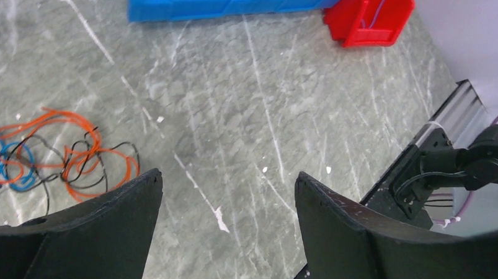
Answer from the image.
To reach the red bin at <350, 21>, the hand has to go right.
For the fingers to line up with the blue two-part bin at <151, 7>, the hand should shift 8.3 cm to the left.
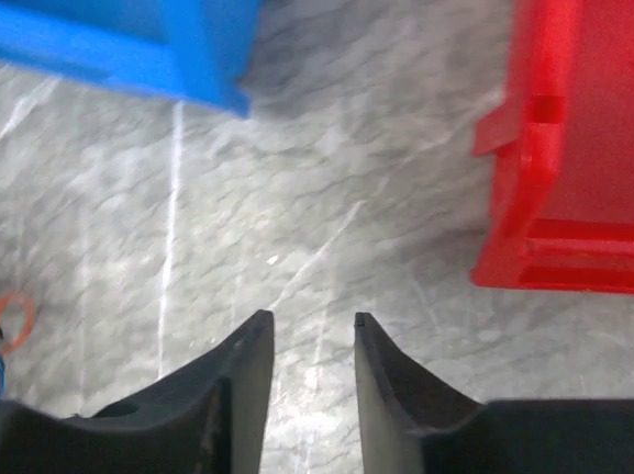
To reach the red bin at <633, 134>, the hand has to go right.
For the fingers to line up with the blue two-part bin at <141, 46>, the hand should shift 5.5 cm to the left.
